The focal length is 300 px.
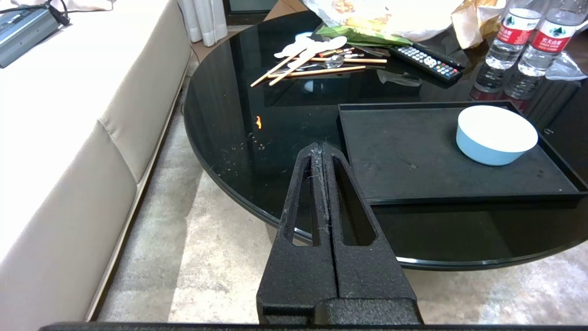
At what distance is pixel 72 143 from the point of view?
0.618 meters

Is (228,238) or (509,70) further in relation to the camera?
(228,238)

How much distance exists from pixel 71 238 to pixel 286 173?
46.6cm

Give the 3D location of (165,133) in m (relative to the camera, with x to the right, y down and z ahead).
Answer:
(-0.545, -0.151, 1.247)

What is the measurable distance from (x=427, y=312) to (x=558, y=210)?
453mm

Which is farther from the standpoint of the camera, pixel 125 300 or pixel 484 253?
pixel 125 300

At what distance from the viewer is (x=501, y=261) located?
38.2 cm

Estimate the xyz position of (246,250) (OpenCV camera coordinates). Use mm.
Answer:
(-148, 240, 891)

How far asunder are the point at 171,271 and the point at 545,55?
42.46 inches

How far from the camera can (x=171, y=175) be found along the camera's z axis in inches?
43.29

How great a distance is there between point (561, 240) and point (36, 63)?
47.53 inches

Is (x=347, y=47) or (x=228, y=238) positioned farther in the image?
(x=228, y=238)

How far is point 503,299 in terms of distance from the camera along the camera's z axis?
77.8 cm

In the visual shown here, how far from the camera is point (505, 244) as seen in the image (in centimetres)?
39.7

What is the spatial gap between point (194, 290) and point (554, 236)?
78.3cm

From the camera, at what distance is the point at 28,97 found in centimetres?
70.8

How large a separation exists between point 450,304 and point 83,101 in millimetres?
1038

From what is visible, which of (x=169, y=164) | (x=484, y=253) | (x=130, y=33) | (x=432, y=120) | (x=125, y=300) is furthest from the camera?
(x=169, y=164)

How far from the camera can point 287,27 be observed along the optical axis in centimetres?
92.1

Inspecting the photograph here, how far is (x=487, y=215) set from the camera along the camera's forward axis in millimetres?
427

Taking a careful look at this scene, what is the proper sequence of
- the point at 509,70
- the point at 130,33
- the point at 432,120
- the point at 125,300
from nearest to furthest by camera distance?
the point at 432,120 < the point at 509,70 < the point at 125,300 < the point at 130,33

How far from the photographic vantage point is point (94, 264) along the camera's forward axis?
67.0 centimetres

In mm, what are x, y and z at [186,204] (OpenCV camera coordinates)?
(-369, 119, 1008)
